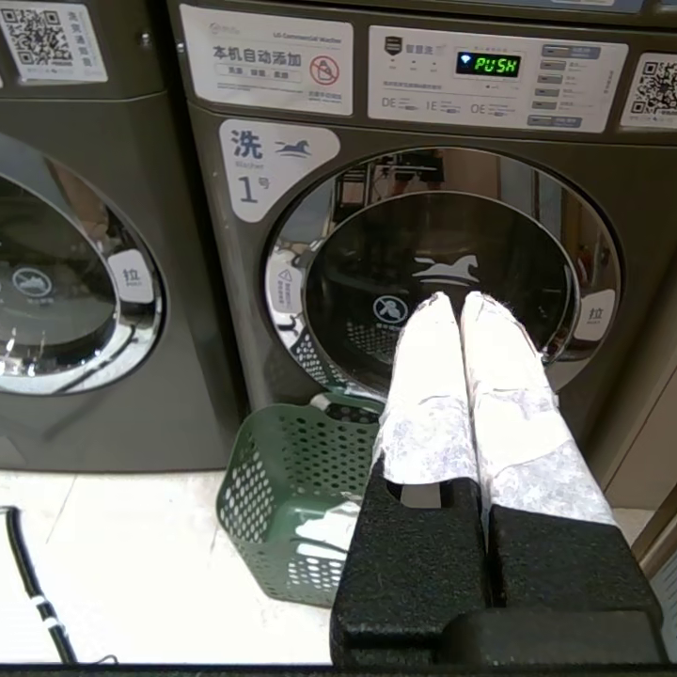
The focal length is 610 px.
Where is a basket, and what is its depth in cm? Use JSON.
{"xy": [292, 488], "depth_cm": 127.1}
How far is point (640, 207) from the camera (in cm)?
81.0
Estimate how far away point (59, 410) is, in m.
1.16
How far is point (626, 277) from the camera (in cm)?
89.5
